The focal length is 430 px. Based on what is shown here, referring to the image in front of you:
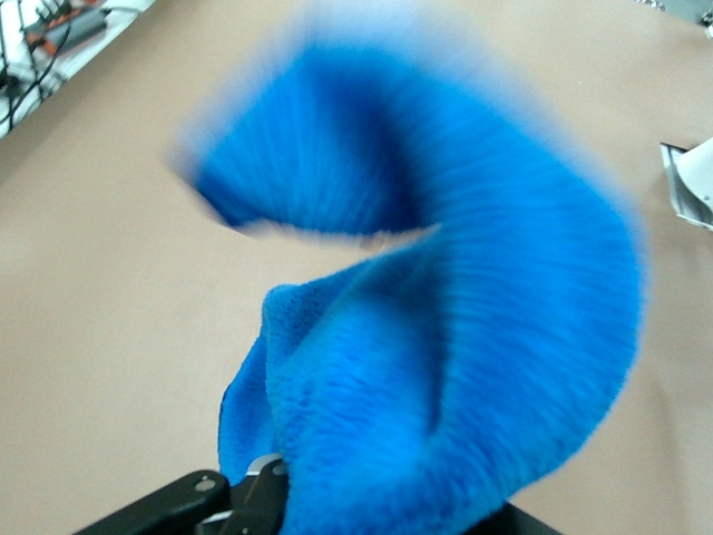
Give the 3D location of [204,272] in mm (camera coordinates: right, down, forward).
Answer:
(-176, 0, 488)

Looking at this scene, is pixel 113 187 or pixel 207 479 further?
pixel 113 187

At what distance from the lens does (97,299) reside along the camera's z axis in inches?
17.59

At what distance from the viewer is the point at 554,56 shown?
90.6 cm

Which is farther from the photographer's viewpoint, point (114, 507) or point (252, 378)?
point (114, 507)

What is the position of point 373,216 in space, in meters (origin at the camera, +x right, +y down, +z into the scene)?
(0.004, -0.015, 0.119)

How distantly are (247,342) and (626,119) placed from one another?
32.71 inches

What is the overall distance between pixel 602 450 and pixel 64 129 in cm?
75.7

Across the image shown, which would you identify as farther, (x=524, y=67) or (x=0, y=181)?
(x=524, y=67)

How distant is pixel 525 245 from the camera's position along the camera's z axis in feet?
0.274

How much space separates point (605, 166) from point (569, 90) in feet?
0.671

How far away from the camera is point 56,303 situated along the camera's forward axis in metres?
0.435

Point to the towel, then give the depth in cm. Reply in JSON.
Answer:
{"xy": [446, 336], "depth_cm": 9.4}

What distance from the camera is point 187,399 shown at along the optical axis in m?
0.417

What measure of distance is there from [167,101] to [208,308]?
333 mm

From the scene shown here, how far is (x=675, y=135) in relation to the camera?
2.766 ft

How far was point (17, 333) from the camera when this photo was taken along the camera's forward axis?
0.413 m

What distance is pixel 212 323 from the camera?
1.511ft
